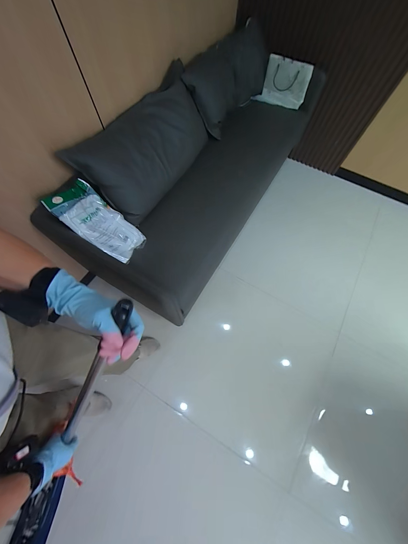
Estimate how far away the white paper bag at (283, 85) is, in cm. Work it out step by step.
Edge pixels: (251, 99), (313, 66)
Actual size ≈ 44.2 cm
Size in the image = √((313 - 251)² + (99 - 66)²) = 70 px
Focal length ≈ 210 px
Depth = focal length × actual size / size in the image = 210 × 44.2 / 70 = 132.6 cm
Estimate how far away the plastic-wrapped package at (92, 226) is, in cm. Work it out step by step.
Edge pixels: (51, 193), (127, 262)
Actual size ≈ 41.0 cm
Size in the image = √((127 - 51)² + (262 - 193)²) = 103 px
Depth = focal length × actual size / size in the image = 210 × 41.0 / 103 = 83.6 cm
